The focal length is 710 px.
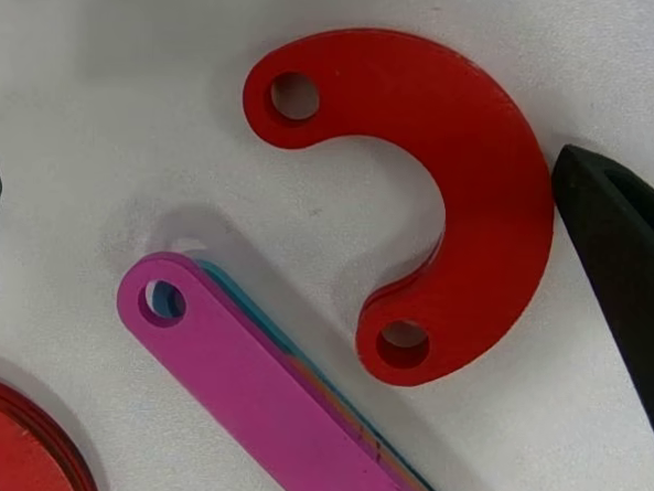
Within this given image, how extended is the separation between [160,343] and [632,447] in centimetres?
9.5

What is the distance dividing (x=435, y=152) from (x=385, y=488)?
6.7cm

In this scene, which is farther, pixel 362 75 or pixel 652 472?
pixel 652 472

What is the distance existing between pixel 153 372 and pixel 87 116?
0.191 ft

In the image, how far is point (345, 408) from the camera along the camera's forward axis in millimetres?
151

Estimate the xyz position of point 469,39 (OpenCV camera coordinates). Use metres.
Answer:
(0.025, -0.037, 0.128)

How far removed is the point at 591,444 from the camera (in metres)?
0.151

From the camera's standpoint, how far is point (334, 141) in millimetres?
136

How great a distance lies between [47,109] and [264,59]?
0.158 ft

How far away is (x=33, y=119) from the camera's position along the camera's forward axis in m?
0.141

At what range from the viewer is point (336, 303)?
0.483ft

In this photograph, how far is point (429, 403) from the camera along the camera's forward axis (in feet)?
0.500

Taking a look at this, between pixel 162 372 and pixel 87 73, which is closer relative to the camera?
pixel 87 73

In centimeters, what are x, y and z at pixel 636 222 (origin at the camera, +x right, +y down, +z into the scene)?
(4.1, -0.3, 10.2)

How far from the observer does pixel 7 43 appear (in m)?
0.136

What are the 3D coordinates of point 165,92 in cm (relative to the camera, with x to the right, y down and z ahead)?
(-3.2, -3.0, 13.6)

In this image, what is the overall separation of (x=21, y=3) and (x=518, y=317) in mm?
114

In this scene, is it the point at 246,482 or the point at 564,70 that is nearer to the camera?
the point at 564,70

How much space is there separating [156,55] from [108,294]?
0.053 metres

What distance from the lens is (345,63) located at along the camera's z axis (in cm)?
12.6

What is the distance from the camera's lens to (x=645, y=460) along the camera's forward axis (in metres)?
0.151
